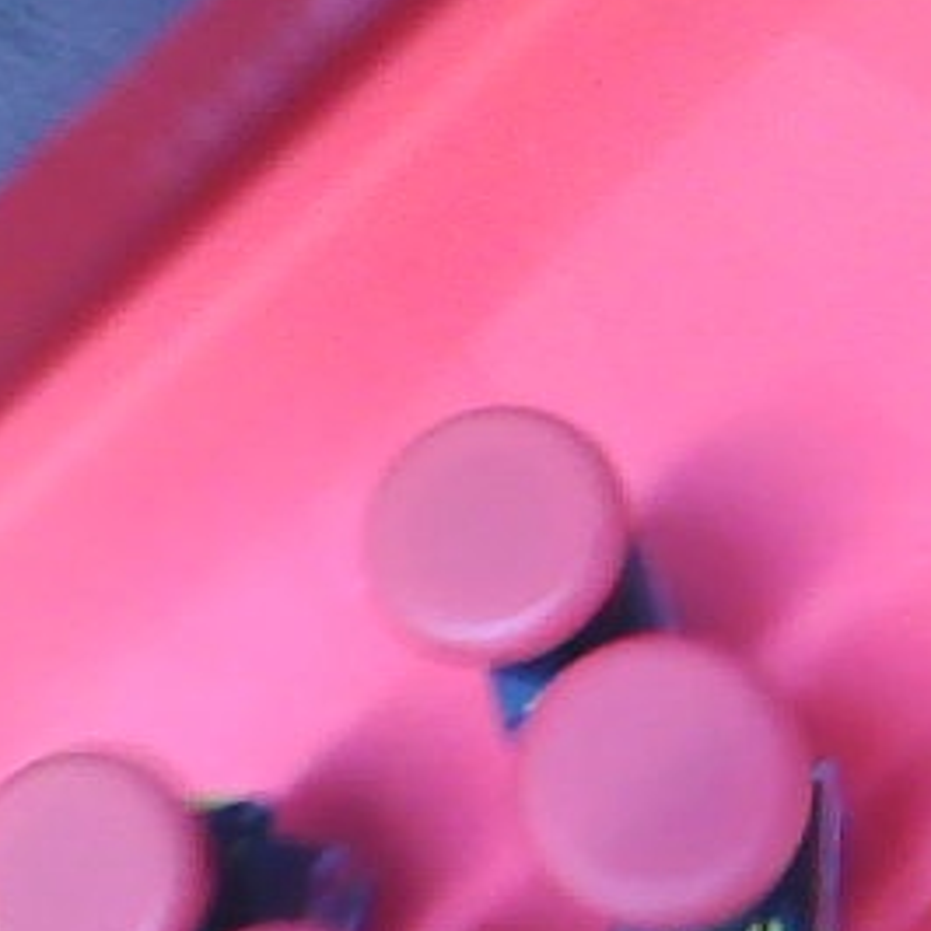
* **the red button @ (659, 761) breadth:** 37 mm
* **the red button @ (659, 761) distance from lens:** 217 mm
